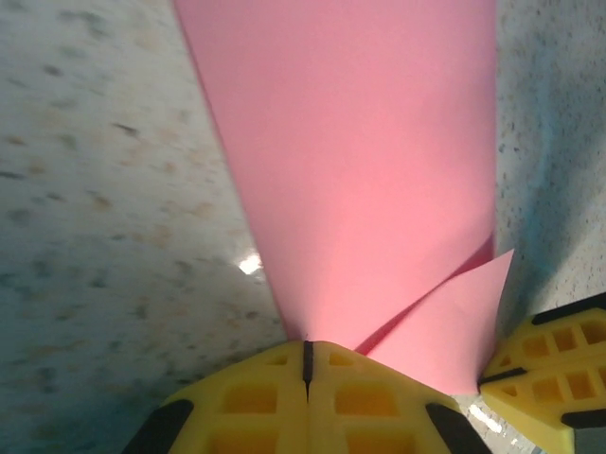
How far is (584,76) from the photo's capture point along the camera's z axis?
0.169 metres

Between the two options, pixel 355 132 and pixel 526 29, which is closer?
pixel 355 132

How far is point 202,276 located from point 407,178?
0.211ft

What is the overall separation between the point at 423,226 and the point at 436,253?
1.4cm

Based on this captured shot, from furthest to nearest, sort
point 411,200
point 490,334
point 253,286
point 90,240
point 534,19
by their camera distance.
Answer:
point 490,334 → point 534,19 → point 411,200 → point 253,286 → point 90,240

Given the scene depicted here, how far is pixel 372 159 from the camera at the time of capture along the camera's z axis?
0.314 ft

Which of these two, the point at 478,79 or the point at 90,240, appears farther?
the point at 478,79

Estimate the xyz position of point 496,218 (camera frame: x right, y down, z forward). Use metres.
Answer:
(0.077, -0.003, 0.145)

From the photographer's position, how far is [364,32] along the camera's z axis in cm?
8.5

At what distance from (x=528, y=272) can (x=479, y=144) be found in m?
0.088

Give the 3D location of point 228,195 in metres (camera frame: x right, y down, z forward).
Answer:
(-0.015, -0.006, 0.073)

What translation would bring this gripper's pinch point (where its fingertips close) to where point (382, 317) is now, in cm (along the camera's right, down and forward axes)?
(2.3, -0.6, 2.0)

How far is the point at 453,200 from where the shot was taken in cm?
12.3

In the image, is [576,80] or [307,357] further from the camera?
[576,80]

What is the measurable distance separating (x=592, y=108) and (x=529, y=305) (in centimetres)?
10.5

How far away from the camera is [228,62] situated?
0.222 feet

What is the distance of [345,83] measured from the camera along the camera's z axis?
0.279 feet

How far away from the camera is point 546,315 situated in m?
0.164

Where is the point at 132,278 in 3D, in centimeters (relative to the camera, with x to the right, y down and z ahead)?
(-3.0, 0.9, 6.5)

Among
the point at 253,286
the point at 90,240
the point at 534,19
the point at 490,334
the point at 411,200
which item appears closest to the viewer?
the point at 90,240

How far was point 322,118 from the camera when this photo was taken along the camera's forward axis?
0.273ft

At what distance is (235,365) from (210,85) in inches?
2.19

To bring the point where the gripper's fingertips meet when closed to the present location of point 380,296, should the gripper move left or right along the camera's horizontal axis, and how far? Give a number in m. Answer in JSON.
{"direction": "right", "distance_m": 0.022}

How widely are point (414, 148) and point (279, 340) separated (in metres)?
0.064

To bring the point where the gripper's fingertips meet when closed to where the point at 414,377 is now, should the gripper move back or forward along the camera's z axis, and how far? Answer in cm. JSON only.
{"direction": "forward", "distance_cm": 4.0}

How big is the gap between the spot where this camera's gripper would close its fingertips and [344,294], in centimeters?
2.0

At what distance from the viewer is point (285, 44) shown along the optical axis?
74 millimetres
